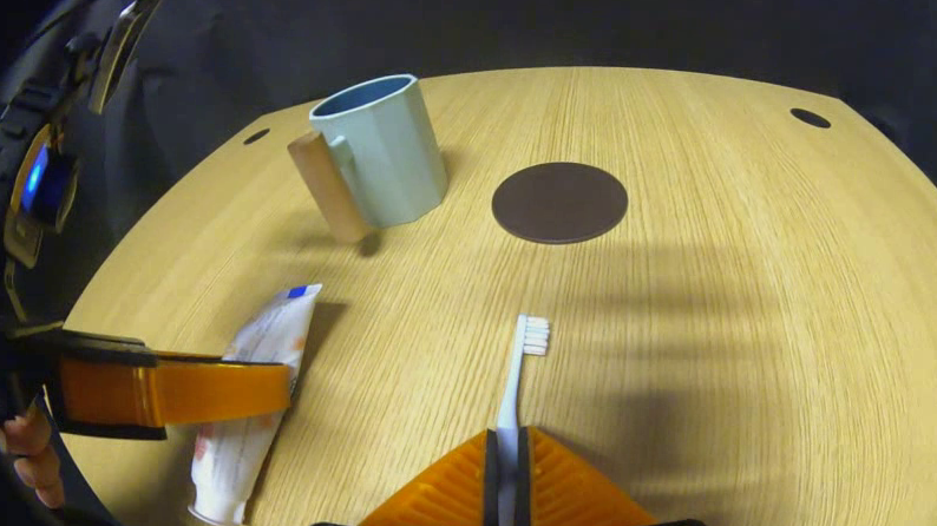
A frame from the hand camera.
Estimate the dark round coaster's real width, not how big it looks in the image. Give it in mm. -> 86 millimeters.
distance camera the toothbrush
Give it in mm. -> 171 millimeters.
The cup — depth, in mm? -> 199 millimeters.
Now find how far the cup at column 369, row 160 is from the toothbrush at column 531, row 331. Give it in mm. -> 140 millimeters.
